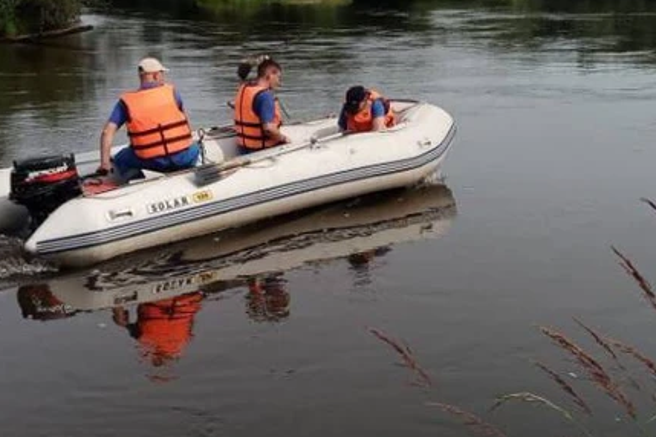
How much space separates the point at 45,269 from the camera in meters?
8.25

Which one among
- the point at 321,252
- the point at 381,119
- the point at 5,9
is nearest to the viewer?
the point at 321,252

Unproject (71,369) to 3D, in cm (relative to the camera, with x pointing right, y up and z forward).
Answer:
(-150, -87, 648)

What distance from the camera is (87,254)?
26.9 feet

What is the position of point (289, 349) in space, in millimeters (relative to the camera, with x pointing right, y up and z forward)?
(-231, -785, 6718)

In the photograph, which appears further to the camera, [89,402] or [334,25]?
[334,25]

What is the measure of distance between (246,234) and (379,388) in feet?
11.4

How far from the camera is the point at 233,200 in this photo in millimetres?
9009

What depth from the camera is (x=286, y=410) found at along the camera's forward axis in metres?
5.84

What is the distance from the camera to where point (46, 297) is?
7776 mm

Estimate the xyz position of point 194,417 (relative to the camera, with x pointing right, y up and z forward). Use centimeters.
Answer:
(-69, -102, 577)

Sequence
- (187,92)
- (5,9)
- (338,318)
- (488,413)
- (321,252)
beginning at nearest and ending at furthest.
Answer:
1. (488,413)
2. (338,318)
3. (321,252)
4. (187,92)
5. (5,9)

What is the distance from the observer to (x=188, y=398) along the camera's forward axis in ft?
19.8

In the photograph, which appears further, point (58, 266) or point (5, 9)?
point (5, 9)

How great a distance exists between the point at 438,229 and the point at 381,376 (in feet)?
10.9

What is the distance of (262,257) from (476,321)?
2234 millimetres

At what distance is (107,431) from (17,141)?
8411 mm

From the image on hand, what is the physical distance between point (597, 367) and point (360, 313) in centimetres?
458

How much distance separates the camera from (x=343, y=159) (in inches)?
386

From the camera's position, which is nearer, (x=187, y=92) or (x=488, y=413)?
(x=488, y=413)

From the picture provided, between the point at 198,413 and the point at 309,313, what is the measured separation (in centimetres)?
169

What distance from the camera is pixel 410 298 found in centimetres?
764

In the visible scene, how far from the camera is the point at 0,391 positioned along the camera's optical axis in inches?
242
